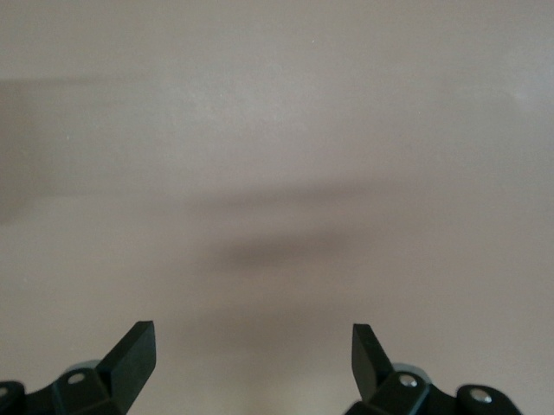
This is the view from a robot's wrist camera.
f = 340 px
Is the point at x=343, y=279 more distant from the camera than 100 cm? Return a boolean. false
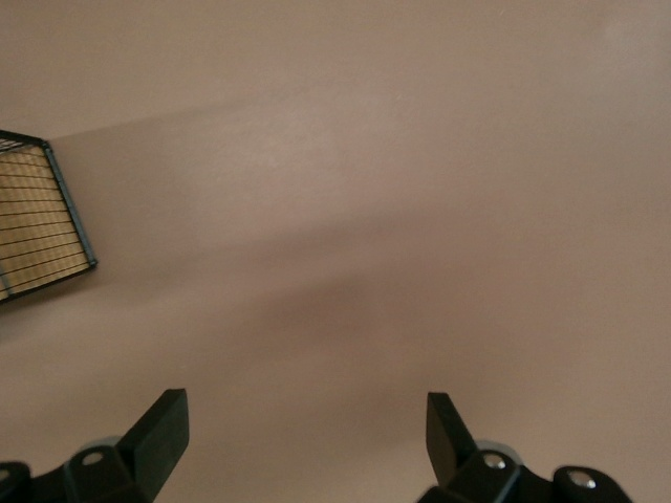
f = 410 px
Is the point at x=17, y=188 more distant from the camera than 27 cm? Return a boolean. true
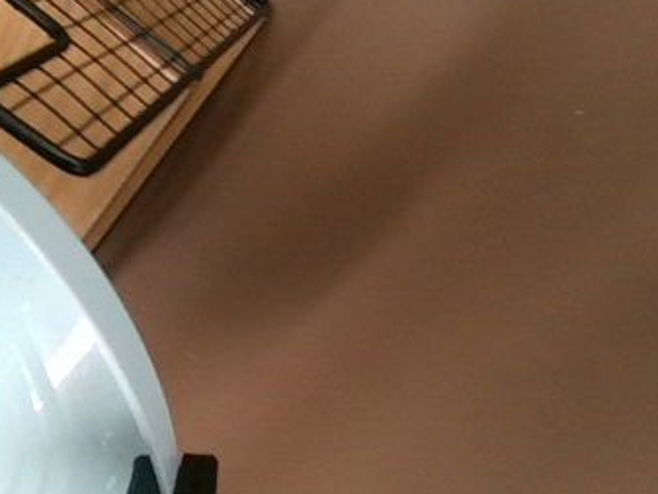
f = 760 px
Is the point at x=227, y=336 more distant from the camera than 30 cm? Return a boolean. true
